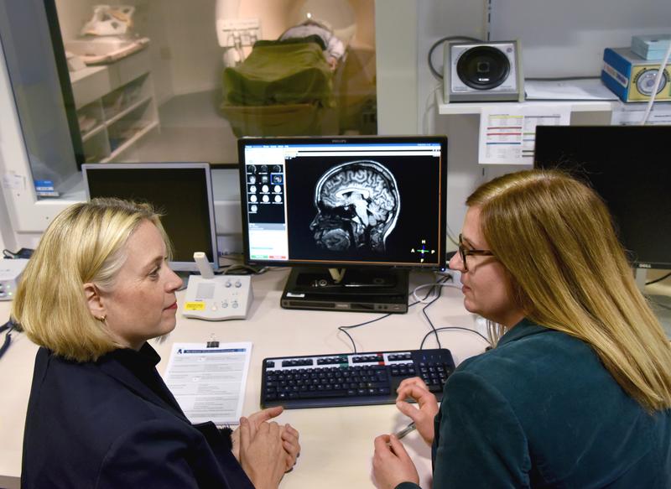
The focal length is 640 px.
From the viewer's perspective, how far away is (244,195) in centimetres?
186

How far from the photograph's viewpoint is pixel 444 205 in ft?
5.75

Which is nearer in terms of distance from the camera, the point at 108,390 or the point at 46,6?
the point at 108,390

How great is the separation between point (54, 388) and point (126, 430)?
0.59 ft

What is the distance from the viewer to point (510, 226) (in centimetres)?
106

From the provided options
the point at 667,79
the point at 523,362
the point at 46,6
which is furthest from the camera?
the point at 46,6

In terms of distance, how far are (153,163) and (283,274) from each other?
53 cm

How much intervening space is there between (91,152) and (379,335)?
1.37 meters

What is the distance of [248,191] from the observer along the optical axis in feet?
6.10

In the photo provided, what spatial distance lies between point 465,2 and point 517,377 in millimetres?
1270

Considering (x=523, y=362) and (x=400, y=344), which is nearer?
(x=523, y=362)

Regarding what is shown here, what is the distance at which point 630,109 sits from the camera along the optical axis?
1704mm

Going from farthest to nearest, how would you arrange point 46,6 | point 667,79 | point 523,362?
point 46,6, point 667,79, point 523,362

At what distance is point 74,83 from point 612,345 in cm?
203

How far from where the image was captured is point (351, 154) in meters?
1.77

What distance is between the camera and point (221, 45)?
221 centimetres

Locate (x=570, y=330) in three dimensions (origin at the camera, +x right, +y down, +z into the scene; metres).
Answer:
(0.37, 0.13, 1.01)

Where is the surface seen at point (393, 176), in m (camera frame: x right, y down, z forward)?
(0.16, -0.19, 1.77)

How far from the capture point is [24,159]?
219 cm

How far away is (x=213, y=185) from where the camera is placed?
223 cm

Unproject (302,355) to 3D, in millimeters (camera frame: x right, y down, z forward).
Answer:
(-85, 284, 1637)

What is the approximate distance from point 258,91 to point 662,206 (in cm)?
133

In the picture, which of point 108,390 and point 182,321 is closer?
point 108,390
